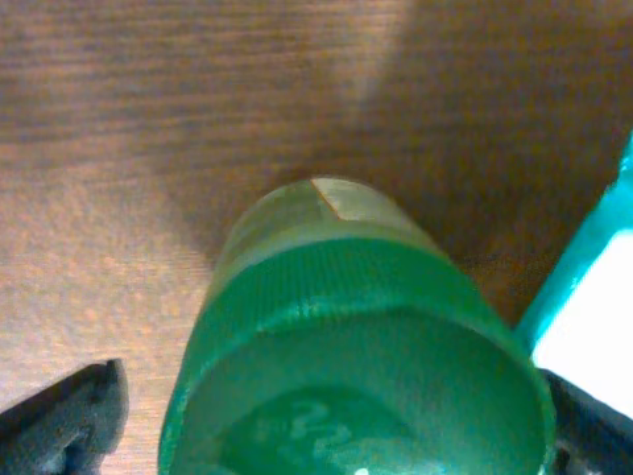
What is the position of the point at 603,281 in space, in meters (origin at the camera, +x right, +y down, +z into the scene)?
(0.061, 0.009, 0.090)

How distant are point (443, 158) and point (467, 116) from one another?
0.015 metres

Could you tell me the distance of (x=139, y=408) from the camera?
0.162 meters

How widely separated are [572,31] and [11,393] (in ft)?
0.748

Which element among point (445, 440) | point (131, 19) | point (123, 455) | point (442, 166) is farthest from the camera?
point (123, 455)

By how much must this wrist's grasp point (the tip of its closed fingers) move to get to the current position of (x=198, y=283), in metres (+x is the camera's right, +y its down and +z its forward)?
(-0.040, -0.019, 0.052)

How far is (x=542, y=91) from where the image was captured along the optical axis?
0.442 ft

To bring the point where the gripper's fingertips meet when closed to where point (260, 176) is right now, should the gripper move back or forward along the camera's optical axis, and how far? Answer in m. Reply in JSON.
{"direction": "forward", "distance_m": 0.042}

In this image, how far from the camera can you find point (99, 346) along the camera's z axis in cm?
15.3

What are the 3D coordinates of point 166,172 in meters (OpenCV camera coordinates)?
(-0.047, -0.021, 0.134)

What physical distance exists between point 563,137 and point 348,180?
2.83 inches

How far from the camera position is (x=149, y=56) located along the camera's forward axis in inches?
4.85

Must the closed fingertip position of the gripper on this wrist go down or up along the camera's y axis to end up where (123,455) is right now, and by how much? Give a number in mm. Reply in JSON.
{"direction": "down", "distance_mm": 53}

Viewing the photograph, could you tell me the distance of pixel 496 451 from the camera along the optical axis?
0.223 ft

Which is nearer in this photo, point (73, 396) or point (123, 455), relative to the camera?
point (73, 396)

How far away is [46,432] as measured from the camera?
0.070 m

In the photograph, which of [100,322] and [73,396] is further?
[100,322]

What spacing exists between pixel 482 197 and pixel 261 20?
89 millimetres

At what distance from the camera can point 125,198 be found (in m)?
0.136

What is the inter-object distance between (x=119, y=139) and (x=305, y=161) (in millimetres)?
58

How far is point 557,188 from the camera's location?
0.145 m

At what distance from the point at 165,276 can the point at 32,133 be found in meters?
0.059

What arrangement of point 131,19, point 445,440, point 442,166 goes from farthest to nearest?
point 442,166 → point 131,19 → point 445,440

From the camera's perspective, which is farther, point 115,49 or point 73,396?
point 115,49

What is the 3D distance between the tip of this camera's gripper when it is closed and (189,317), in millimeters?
72

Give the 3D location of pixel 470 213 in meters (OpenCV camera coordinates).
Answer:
(0.052, -0.008, 0.146)

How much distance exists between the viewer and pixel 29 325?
0.148m
